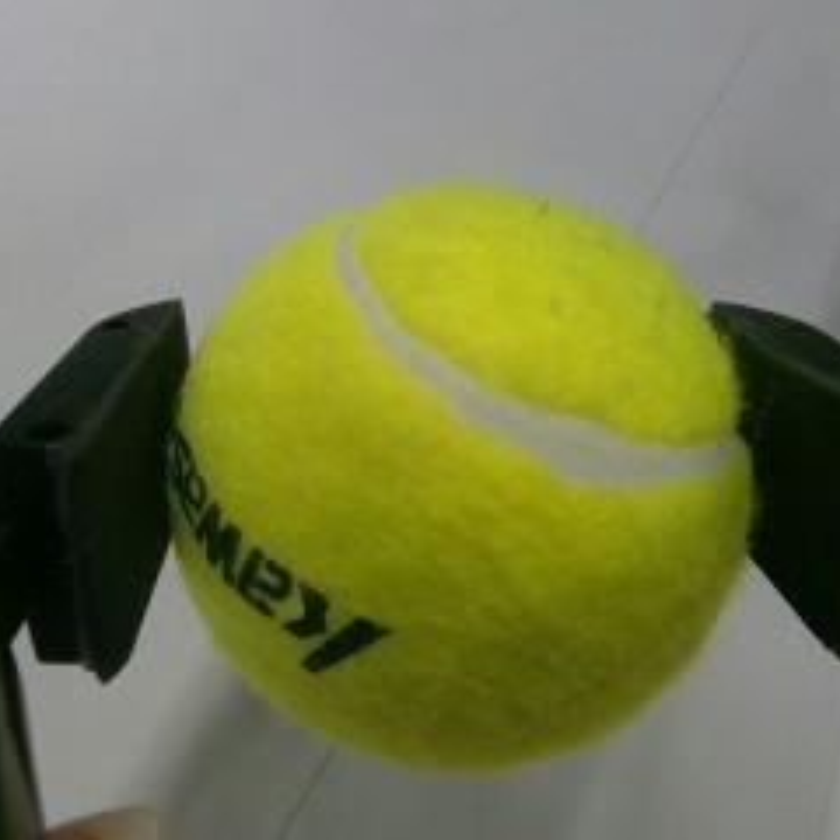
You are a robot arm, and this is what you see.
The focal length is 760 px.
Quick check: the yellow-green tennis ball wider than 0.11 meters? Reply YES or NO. NO.
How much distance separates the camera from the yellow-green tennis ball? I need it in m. About 0.068 meters.
